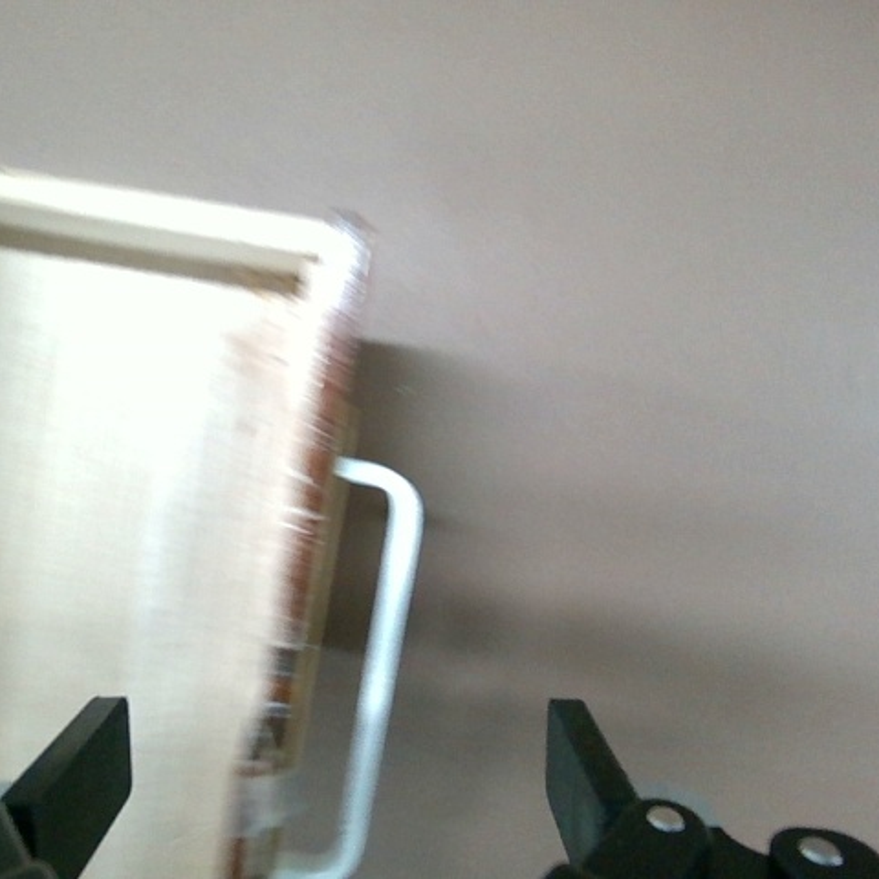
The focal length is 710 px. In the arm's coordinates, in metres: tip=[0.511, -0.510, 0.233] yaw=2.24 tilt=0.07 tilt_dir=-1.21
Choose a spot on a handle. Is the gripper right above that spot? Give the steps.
Handle: at (405, 508)
Going straight down, the gripper lands at: (395, 528)
Offset right in the picture ~ 0.010 m
Offset up in the picture ~ 0.027 m
Picture right, in the arm's axes = (cos(yaw), sin(yaw)) = (cos(2.24), sin(2.24)) = (-0.620, 0.784)
Picture up, in the arm's axes = (-sin(yaw), cos(yaw)) = (-0.784, -0.620)
Move = offset right * picture right + offset up * picture up = 0.010 * (-0.620, 0.784) + 0.027 * (-0.784, -0.620) = (-0.027, -0.009) m
Target = tip + move = (0.511, -0.510) + (-0.027, -0.009) = (0.484, -0.519) m
Length of the move = sqrt((-0.027)**2 + (-0.009)**2) = 0.028 m
Lined up (within 0.02 m)? 0.028 >= 0.02, so no
